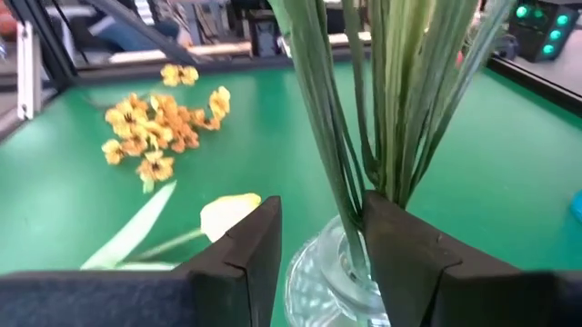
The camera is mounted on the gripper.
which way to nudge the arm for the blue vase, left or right Right.
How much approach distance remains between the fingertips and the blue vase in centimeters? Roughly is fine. 11 cm.
